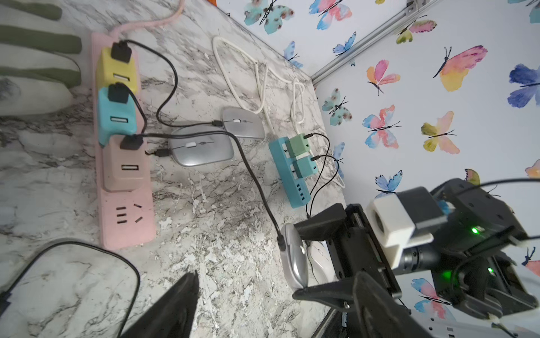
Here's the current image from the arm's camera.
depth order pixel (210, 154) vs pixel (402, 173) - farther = Pixel (402, 173).
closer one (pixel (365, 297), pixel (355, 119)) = Pixel (365, 297).
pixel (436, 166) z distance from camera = 614 mm.
